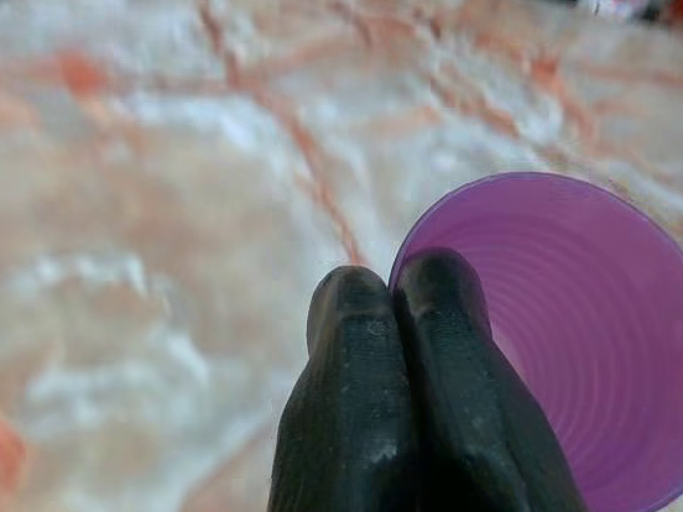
Input: Estimate depth: the surface at <238, 109>.
Output: 37.8 cm
Input: What is the distance between the camera and the surface at <672, 386>?
Output: 11.1 cm
Input: in the picture how much farther away the surface at <605, 142> is than the surface at <447, 209>
Output: 32.6 cm
Input: The surface at <313, 14> — depth?
Output: 50.0 cm
Input: Which is more close to camera, the surface at <505, 332> or the surface at <403, 400>?
Output: the surface at <403, 400>
